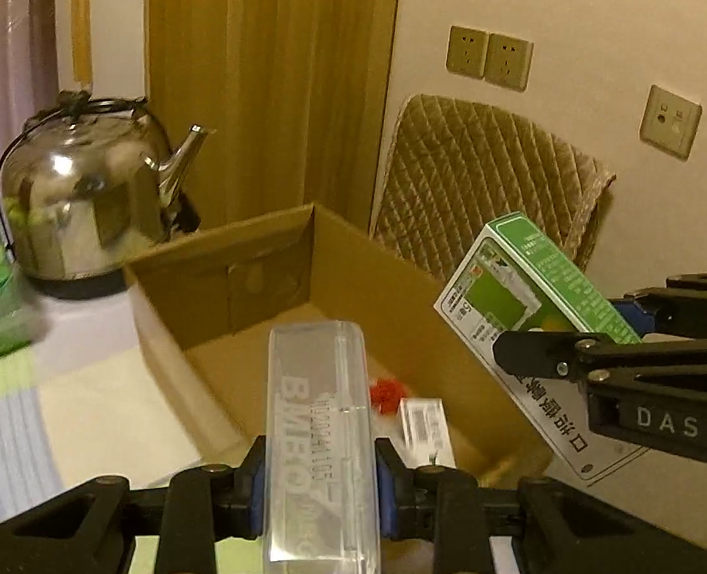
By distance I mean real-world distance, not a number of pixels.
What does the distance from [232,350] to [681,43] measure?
0.728m

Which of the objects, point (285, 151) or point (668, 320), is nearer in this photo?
point (668, 320)

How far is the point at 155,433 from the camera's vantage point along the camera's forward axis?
0.390 metres

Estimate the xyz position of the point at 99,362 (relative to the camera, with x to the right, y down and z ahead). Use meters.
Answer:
(-0.265, 0.075, 0.451)

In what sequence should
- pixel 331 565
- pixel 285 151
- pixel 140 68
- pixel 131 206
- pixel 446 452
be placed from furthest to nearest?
pixel 285 151 → pixel 140 68 → pixel 131 206 → pixel 446 452 → pixel 331 565

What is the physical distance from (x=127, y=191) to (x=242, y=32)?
1.085 feet

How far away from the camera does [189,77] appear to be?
0.650 metres

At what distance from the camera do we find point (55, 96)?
1.146m

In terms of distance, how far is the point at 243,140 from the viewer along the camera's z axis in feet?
2.534

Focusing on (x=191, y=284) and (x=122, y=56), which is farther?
(x=122, y=56)

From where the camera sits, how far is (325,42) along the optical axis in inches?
30.85

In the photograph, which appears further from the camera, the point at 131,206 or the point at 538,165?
the point at 538,165

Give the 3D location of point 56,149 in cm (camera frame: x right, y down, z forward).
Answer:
(-34.4, -17.1, 47.5)

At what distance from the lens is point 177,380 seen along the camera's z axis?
1.103 feet

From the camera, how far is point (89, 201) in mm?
502

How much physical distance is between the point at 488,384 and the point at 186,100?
586 mm

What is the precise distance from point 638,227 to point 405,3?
594 mm

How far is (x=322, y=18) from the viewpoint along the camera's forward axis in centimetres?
75.2

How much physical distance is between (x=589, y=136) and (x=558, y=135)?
0.055 m

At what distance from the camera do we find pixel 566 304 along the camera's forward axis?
180 millimetres

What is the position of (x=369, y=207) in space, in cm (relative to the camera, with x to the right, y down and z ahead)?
(3.6, -17.9, 108.0)

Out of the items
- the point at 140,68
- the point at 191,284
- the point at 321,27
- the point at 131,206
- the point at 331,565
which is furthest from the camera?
the point at 321,27
